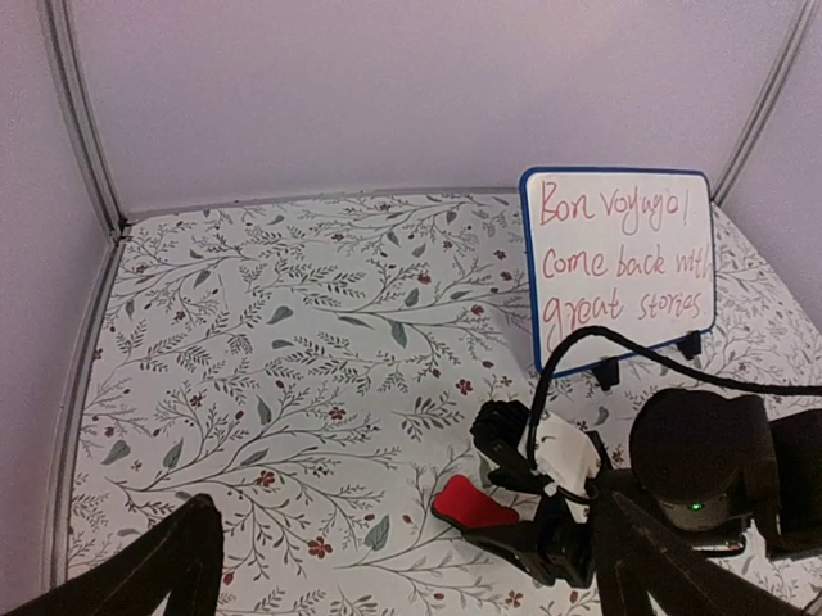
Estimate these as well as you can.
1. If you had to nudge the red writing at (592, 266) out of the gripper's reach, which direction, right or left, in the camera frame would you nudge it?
right
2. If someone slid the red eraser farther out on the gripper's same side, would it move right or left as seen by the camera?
right
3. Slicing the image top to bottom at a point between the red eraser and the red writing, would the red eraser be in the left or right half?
left
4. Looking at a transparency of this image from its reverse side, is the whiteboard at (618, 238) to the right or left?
left
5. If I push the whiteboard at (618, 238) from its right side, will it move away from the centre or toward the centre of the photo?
toward the centre
